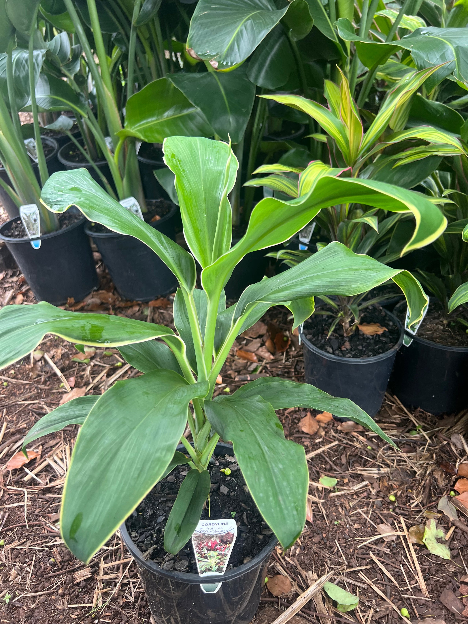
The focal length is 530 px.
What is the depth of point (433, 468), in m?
1.154
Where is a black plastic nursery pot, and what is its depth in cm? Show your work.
Location: (352, 372)
Endpoints: (304, 369), (389, 375)
Apparent size = √((389 - 304)² + (375 - 369)²) = 85 px
Real size ≈ 18.7 cm
Distance from the camera = focal length · real size / apparent size = 530 · 18.7 / 85 = 116.6 cm
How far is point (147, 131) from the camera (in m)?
1.331
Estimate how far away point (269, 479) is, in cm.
55.3
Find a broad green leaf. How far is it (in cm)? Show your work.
Location: (308, 205)
Endpoints: (203, 270), (424, 197)
Apparent size = √((424 - 203)² + (270 - 197)²) = 233 px
Real size ≈ 23.7 cm
Distance from the camera = focal length · real size / apparent size = 530 · 23.7 / 233 = 53.9 cm
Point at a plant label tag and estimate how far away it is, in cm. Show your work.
Location: (213, 548)
Endpoints: (206, 593), (218, 520)
Apparent size = √((218 - 206)² + (593 - 520)²) = 74 px
Real size ≈ 9.4 cm
Distance from the camera = focal length · real size / apparent size = 530 · 9.4 / 74 = 67.3 cm
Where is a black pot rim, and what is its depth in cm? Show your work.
Location: (191, 575)
Endpoints: (131, 554), (266, 558)
Apparent size = √((266 - 131)² + (558 - 554)²) = 135 px
Real size ≈ 18.4 cm
Distance from the camera = focal length · real size / apparent size = 530 · 18.4 / 135 = 72.2 cm
